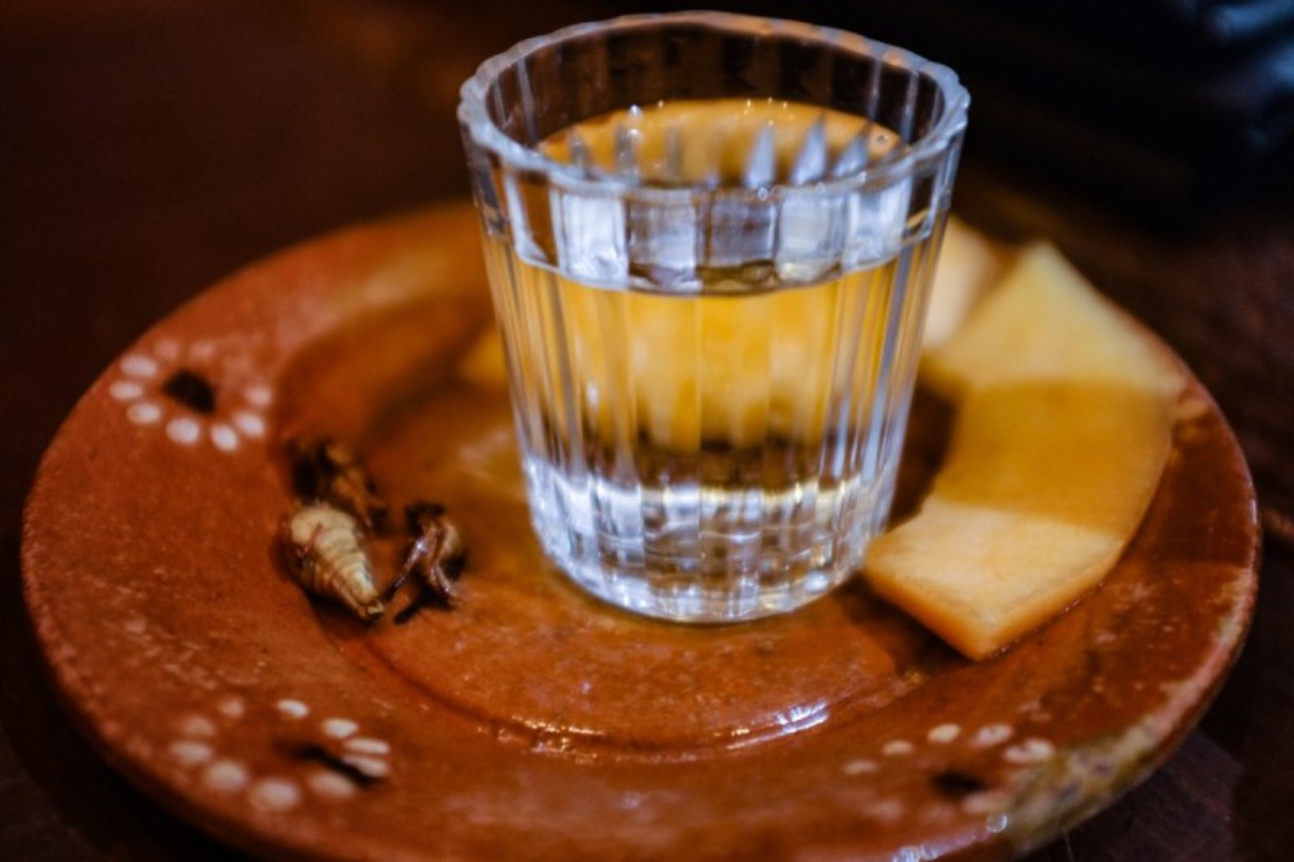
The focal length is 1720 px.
Operator: how wide the clear glass tumbler at pixel [710, 295] is (cm)? Round it.
Robot: 5 centimetres
Operator: How long do you think the clear glass tumbler at pixel [710, 295] is (cm)? Round it.
Robot: 7 centimetres
Operator: What would the glass base measure tip to tip (cm)? Round it.
Robot: 4 centimetres
Operator: Can you measure the glass base at pixel [704, 544] to the clear glass tumbler at pixel [710, 295] (cm)? Round it.
Robot: 3 centimetres
